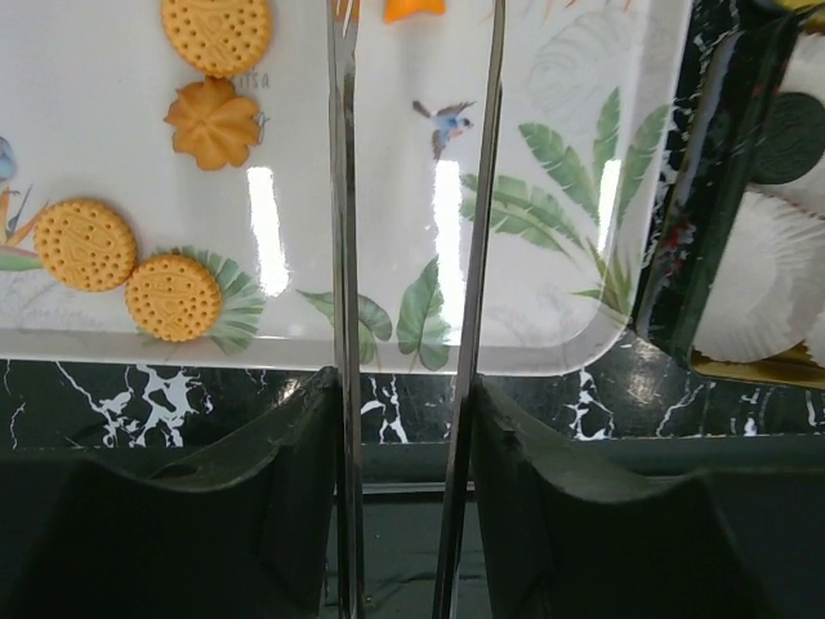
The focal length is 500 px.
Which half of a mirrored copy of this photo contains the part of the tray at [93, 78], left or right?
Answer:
Right.
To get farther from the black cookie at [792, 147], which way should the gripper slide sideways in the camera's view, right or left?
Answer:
Left.
